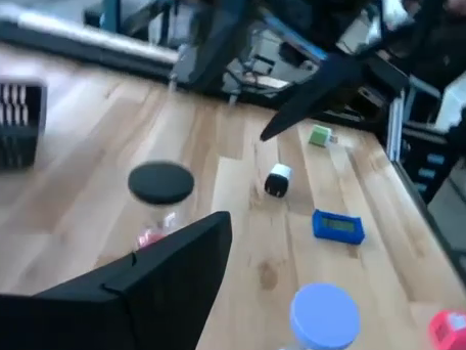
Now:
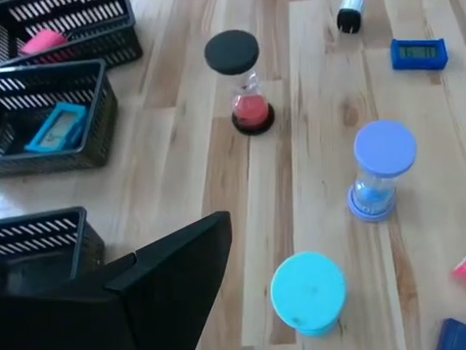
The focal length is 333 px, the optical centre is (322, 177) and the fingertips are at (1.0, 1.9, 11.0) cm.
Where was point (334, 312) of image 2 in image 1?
out of view
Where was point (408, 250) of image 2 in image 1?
out of view
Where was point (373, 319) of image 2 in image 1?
out of view
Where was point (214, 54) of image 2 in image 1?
[140, 179]
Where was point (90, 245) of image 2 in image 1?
out of view
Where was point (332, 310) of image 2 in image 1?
out of view
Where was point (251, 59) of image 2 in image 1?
[183, 193]
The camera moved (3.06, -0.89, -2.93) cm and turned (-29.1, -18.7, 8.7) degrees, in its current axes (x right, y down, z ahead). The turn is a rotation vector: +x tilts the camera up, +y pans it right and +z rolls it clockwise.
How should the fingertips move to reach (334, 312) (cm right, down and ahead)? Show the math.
In image 1: out of view, so can't triangulate
Depth by eye ≈ 18.8 cm
Right of the camera = (x - centre x) * depth / focal length = (334 - 322) * 18.8 / 333 = 0.7 cm
Down from the camera = (y - centre y) * depth / focal length = (312 - 177) * 18.8 / 333 = 7.6 cm
From the fingertips = (right, down, depth) - fingertips = (0.7, 7.6, 18.8) - (1.0, 1.9, 11.0) = (-0.3, 5.7, 7.8) cm
Between the fingers? no
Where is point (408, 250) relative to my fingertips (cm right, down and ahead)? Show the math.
In image 1: out of view, so can't triangulate
Depth by eye ≈ 30.1 cm
Right of the camera = (x - centre x) * depth / focal length = (408 - 322) * 30.1 / 333 = 7.8 cm
Down from the camera = (y - centre y) * depth / focal length = (250 - 177) * 30.1 / 333 = 6.6 cm
From the fingertips = (right, down, depth) - fingertips = (7.8, 6.6, 30.1) - (1.0, 1.9, 11.0) = (6.8, 4.7, 19.1) cm
Between the fingers? no
